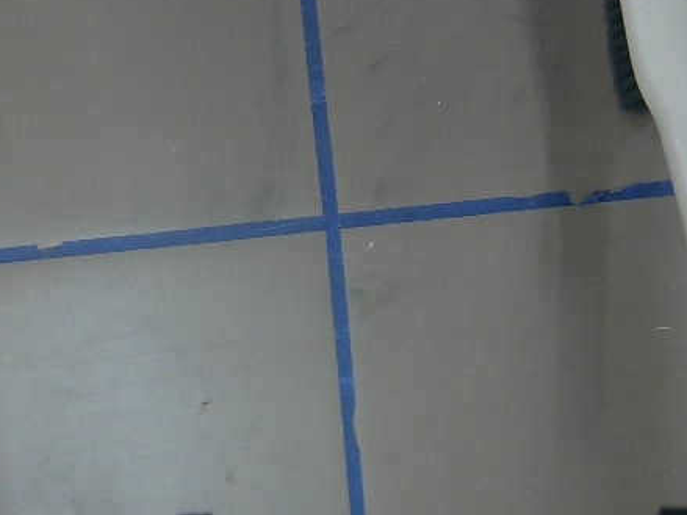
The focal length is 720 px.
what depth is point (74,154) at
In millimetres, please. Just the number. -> 473
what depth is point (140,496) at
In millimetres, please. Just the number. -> 486
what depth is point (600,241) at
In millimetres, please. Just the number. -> 458
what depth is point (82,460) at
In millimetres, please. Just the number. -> 486
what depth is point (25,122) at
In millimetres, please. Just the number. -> 473
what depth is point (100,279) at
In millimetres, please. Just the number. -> 477
